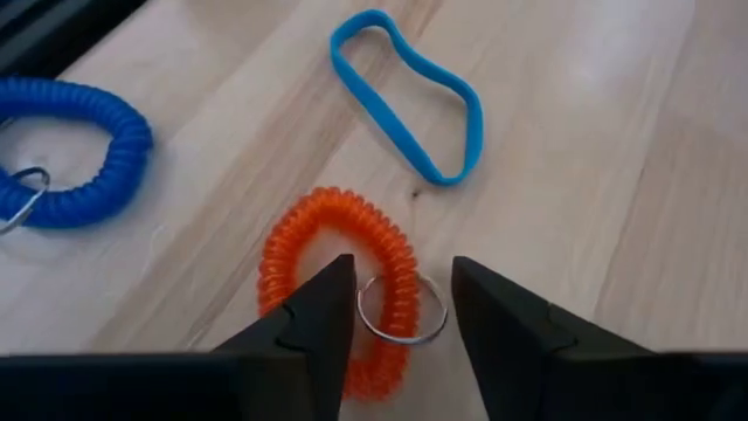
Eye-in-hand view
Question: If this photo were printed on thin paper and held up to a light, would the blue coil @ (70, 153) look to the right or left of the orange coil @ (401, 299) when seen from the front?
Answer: left

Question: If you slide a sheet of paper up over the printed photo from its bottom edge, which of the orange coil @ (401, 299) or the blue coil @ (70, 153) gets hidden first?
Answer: the orange coil

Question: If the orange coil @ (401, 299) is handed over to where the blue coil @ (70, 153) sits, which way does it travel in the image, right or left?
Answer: left

